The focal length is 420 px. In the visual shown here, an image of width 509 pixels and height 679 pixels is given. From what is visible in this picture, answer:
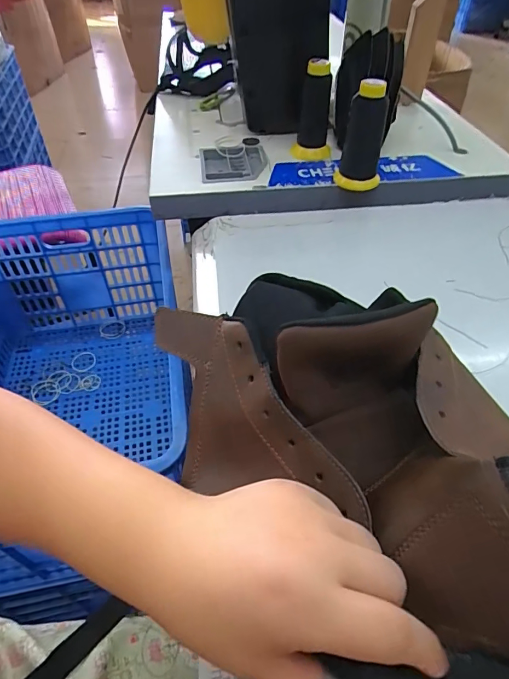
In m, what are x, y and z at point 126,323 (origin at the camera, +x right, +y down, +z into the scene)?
(-0.304, -0.038, 1.003)

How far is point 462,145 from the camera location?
0.651 metres

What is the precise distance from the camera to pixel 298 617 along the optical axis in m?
0.166

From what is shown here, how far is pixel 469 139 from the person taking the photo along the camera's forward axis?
64.5 cm

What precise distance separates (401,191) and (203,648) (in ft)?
1.866

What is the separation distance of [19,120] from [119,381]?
47.02 inches

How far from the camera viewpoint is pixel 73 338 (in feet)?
3.212

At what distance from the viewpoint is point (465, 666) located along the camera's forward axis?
0.186m

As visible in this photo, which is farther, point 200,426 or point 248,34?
point 248,34

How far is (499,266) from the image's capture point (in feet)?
1.590

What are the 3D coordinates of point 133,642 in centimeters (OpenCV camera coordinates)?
(-11.4, 28.6, 40.0)

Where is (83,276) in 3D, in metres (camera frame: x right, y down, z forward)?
(-0.367, -0.136, 0.911)

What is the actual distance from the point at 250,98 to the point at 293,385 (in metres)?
0.586

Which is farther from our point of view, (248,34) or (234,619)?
(248,34)

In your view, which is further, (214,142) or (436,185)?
(214,142)

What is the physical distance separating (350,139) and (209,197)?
0.195 meters

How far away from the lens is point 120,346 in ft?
3.171

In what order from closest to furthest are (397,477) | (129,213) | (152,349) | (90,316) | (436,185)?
(397,477) < (436,185) < (129,213) < (152,349) < (90,316)

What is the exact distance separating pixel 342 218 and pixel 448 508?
0.427m

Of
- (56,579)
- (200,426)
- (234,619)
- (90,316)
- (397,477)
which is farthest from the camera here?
(90,316)

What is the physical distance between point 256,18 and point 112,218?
42.3 centimetres

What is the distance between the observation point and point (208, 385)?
0.947 feet

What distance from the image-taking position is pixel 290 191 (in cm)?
56.5
